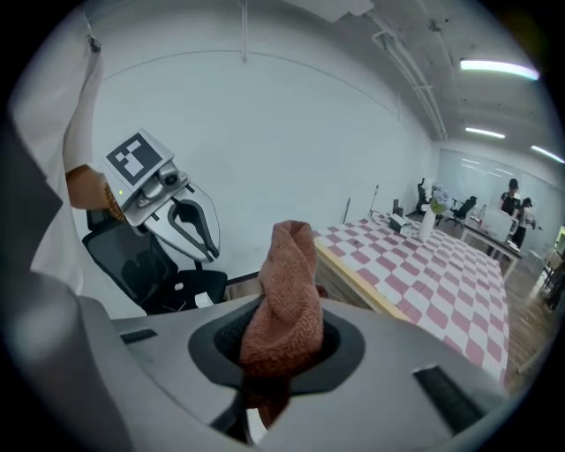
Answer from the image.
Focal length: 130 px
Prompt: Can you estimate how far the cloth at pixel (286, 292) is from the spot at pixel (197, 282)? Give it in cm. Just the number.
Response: 96.1

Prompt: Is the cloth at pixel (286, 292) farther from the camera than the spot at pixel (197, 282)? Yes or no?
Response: no

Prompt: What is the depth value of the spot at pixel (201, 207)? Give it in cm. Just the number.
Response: 18.2

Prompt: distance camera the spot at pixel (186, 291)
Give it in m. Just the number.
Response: 0.683

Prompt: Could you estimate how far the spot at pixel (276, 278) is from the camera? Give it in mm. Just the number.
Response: 72

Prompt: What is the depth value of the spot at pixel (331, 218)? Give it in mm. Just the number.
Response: 1502

